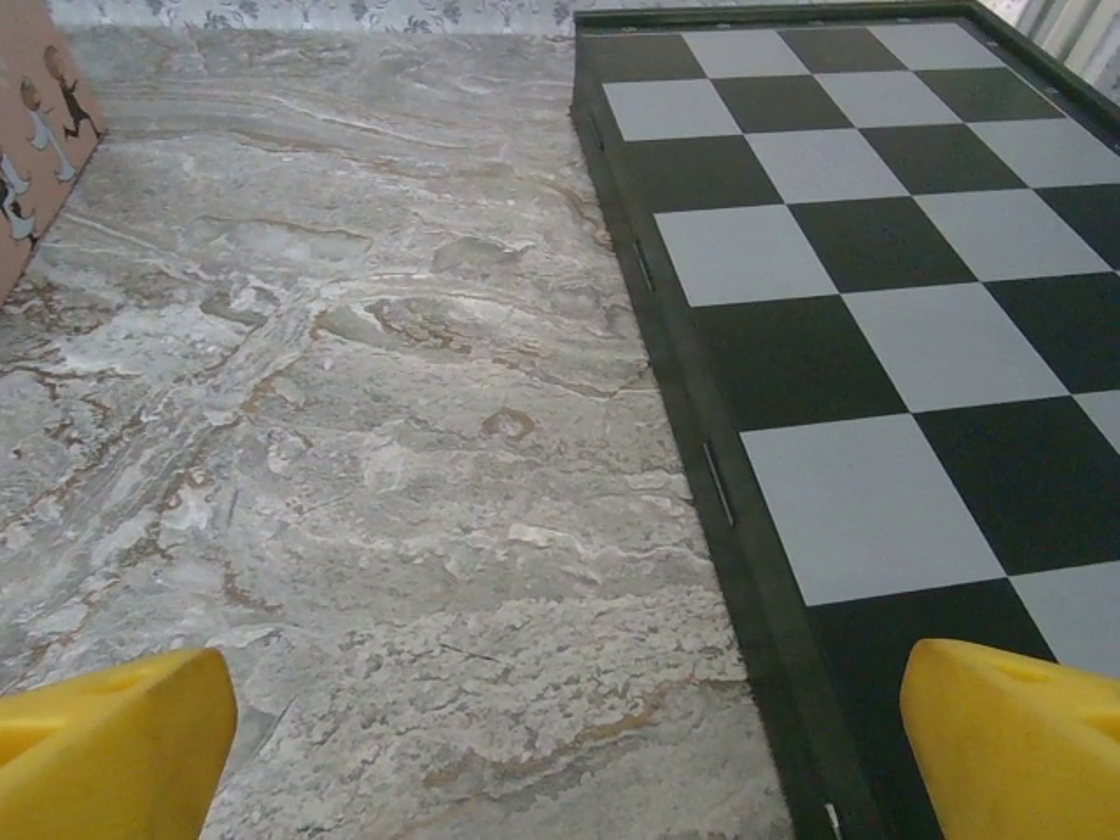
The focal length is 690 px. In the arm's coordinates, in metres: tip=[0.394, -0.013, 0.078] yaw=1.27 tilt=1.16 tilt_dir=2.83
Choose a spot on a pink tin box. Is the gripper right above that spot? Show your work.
Pink tin box: pixel (32, 132)
Going straight down, the gripper lands at: (562, 789)
Error right in the image ≈ -0.189 m
Error up in the image ≈ 0.205 m
Image right, in the arm's axes = (cos(yaw), sin(yaw)) = (cos(1.27), sin(1.27)) = (0.296, 0.955)
Image up, in the arm's axes = (-sin(yaw), cos(yaw)) = (-0.955, 0.296)
Move = error right · image right + error up · image up = -0.189 · (0.296, 0.955) + 0.205 · (-0.955, 0.296) = (-0.252, -0.120) m
Goal = tip + move = (0.394, -0.013) + (-0.252, -0.120) = (0.142, -0.133) m
Distance to move = √((-0.252)² + (-0.120)²) = 0.279 m
Lined up (within 0.02 m)? 0.279 ≥ 0.02, so no
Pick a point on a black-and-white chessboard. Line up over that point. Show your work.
Black-and-white chessboard: pixel (840, 280)
Going straight down, the gripper lands at: (562, 789)
Error right in the image ≈ 0.074 m
Error up in the image ≈ 0.110 m
Image right, in the arm's axes = (cos(yaw), sin(yaw)) = (cos(1.27), sin(1.27)) = (0.296, 0.955)
Image up, in the arm's axes = (-sin(yaw), cos(yaw)) = (-0.955, 0.296)
Move = error right · image right + error up · image up = 0.074 · (0.296, 0.955) + 0.110 · (-0.955, 0.296) = (-0.083, 0.103) m
Goal = tip + move = (0.394, -0.013) + (-0.083, 0.103) = (0.311, 0.090) m
Distance to move = √((-0.083)² + 0.103²) = 0.132 m
Already lined up (within 0.02 m)? 0.132 ≥ 0.02, so no
